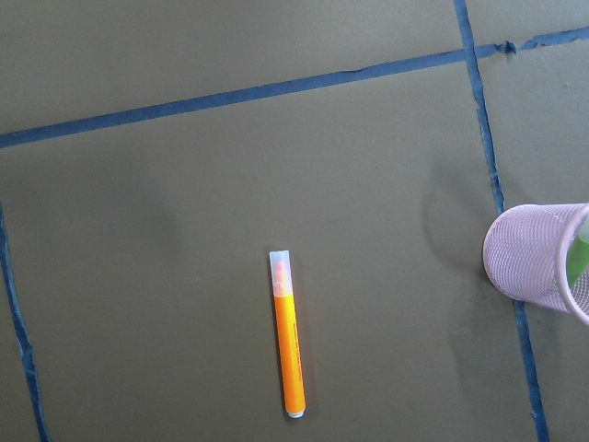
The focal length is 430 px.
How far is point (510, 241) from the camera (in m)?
0.33
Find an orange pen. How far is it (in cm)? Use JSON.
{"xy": [291, 367], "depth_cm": 34.1}
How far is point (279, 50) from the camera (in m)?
0.35
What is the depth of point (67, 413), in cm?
33.5
